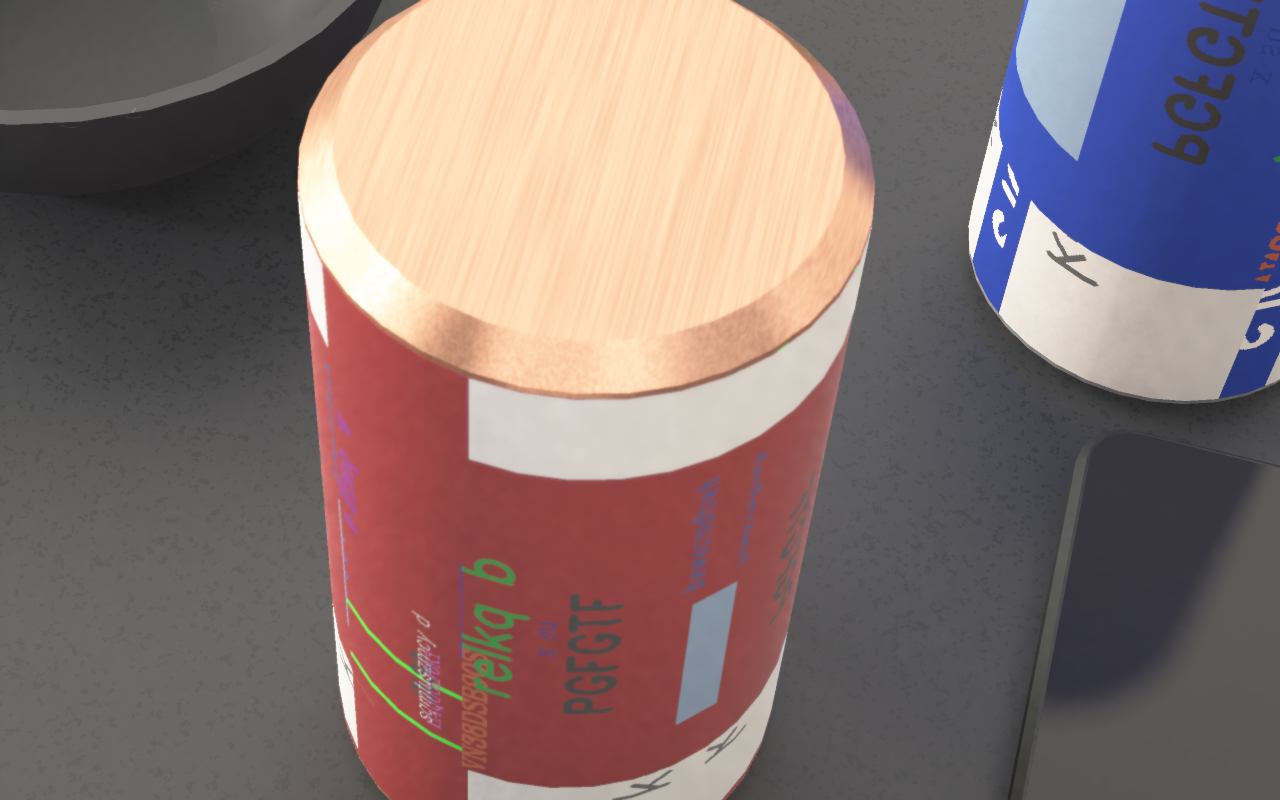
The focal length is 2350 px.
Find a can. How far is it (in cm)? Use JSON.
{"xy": [573, 384], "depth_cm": 24.8}
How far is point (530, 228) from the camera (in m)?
0.257
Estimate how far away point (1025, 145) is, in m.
0.380
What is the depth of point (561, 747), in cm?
31.0
